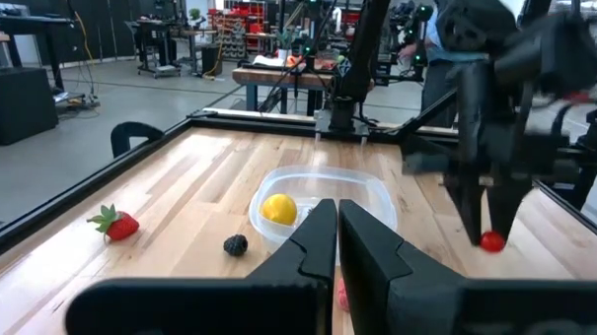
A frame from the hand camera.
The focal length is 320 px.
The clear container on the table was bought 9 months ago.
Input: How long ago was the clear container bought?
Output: The clear container was bought 9 months ago.
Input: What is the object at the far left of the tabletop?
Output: A red strawberry
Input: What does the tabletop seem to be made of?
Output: The tabletop seems to be made of wood.
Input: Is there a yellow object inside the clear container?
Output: Yes, there is.
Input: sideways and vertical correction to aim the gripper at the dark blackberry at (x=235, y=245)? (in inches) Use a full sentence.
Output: The horizontal and vertical correction to target the dark blackberry at (x=235, y=245) is 3.8 in to the left and 6.1 in down.
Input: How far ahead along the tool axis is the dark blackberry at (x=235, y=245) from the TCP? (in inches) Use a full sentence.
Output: The fingertips would come level with the dark blackberry at (x=235, y=245) after a forward move of 8.0 in.
